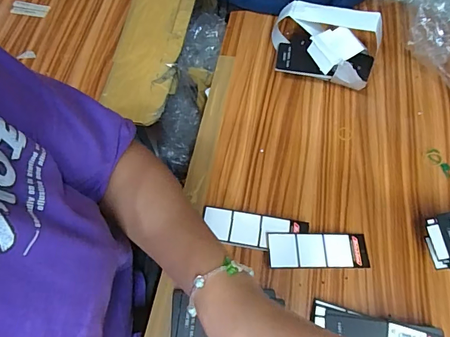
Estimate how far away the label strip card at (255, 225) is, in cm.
40.9
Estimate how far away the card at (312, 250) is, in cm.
40.4
